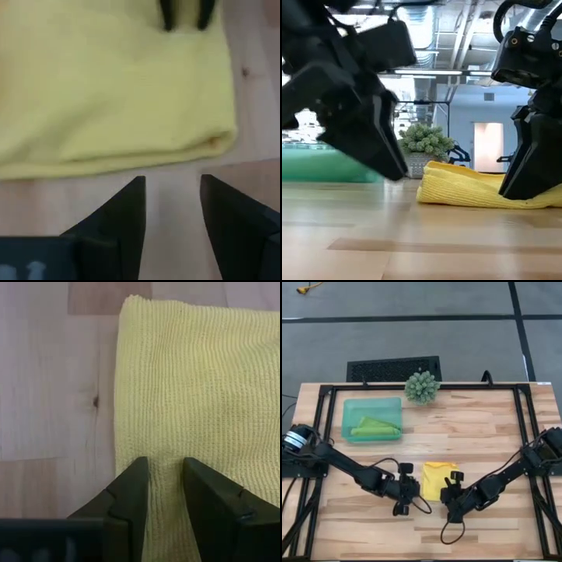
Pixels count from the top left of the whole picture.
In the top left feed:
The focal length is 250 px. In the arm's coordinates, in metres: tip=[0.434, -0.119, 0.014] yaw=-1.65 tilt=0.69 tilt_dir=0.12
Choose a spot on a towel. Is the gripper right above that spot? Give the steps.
Towel: pixel (99, 92)
Going straight down, the gripper lands at: (174, 191)
Error right in the picture ≈ -0.037 m
Error up in the picture ≈ 0.052 m
Picture right, in the arm's axes = (cos(yaw), sin(yaw)) = (cos(-1.65), sin(-1.65)) = (-0.079, -0.997)
Picture up, in the arm's axes = (-sin(yaw), cos(yaw)) = (0.997, -0.079)
Move = error right × picture right + error up × picture up = -0.037 × (-0.079, -0.997) + 0.052 × (0.997, -0.079) = (0.055, 0.033) m
Target = tip + move = (0.434, -0.119) + (0.055, 0.033) = (0.489, -0.086) m
Length of the move = √(0.055² + 0.033²) = 0.064 m
Lined up (within 0.02 m)? 0.064 ≥ 0.02, so no
